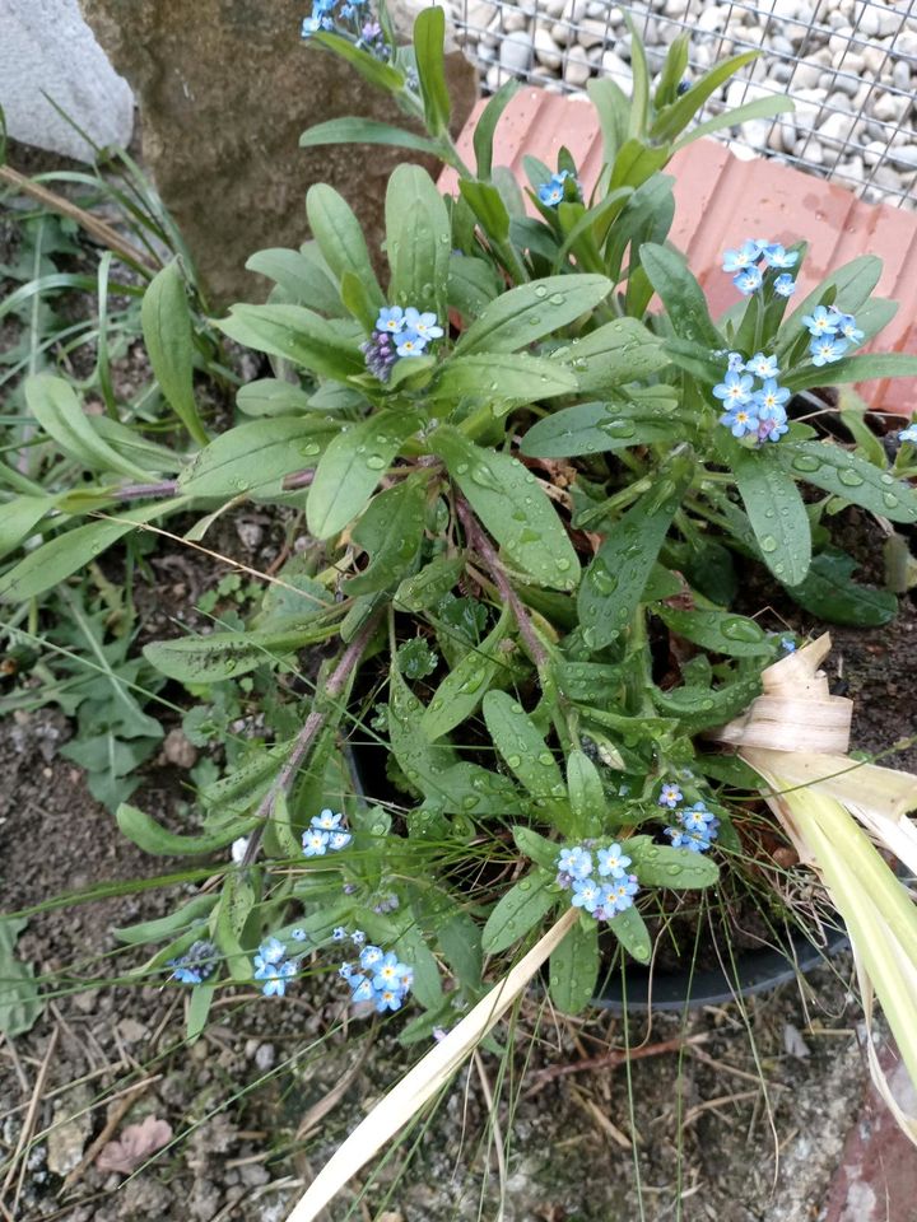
(1) To grasp the green leaf at pixel (233, 652), what opening width is needed?
Solution: 0.014 metres.
(2) How far is the plant stem at pixel (310, 731) from me, looking through this camera?
A: 0.313 metres B: 0.495 metres
Solution: B: 0.495 metres
(3) Give the 3D distance separating the plant stem at pixel (310, 731) and the green leaf at pixel (233, 652).
A: 0.061 metres B: 0.037 metres C: 0.022 metres D: 0.014 metres
Solution: B: 0.037 metres
